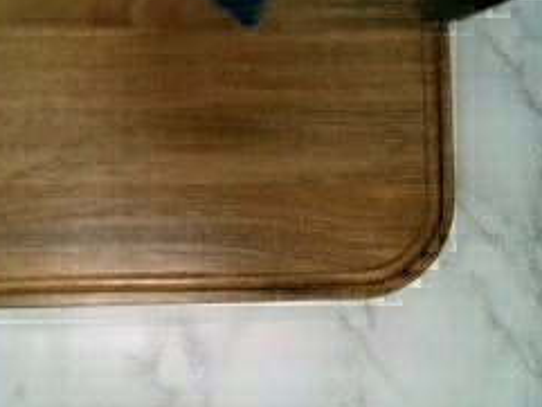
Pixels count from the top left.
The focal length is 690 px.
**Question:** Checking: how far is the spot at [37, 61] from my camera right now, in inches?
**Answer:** 14.3 in

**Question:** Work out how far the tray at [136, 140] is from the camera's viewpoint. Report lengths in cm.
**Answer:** 36.9 cm

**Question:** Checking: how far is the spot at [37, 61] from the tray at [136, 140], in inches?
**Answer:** 2.7 in

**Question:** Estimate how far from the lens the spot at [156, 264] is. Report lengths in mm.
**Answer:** 365 mm

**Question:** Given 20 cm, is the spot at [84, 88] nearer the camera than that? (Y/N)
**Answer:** N

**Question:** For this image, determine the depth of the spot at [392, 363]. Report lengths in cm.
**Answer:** 39.4 cm

